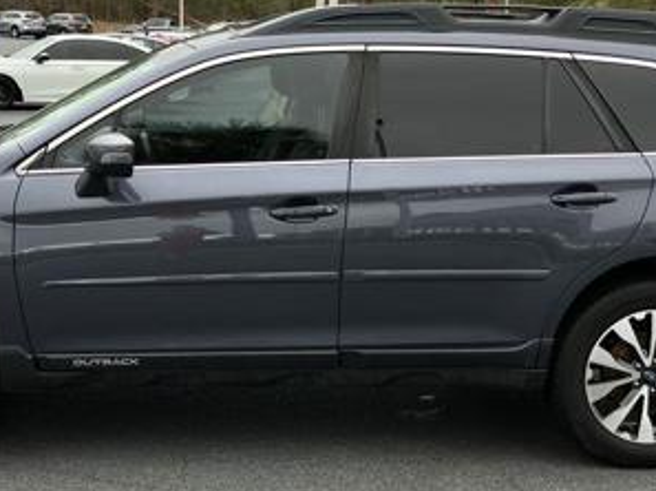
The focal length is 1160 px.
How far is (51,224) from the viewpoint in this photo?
420 centimetres

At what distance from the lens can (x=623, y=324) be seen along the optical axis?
14.8 feet

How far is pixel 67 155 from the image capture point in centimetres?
427

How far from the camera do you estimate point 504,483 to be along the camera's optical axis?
4.46 metres

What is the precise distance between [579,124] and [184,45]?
161cm

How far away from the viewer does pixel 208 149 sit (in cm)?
435

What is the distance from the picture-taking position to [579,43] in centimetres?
467

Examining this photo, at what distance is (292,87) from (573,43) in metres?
1.15

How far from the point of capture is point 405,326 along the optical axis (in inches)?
174

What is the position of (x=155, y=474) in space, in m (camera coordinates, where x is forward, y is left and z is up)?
(4.40, 0.66, -0.87)

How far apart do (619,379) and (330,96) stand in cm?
156

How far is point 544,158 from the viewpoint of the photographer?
14.7 feet

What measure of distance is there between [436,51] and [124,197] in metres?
1.34

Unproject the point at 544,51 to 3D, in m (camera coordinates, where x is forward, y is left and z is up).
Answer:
(4.62, -0.85, 0.76)

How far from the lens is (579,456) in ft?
15.6

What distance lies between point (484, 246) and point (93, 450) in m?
1.75

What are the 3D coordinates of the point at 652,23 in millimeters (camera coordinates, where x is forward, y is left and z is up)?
(4893, -1345, 923)

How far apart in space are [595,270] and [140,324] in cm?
173
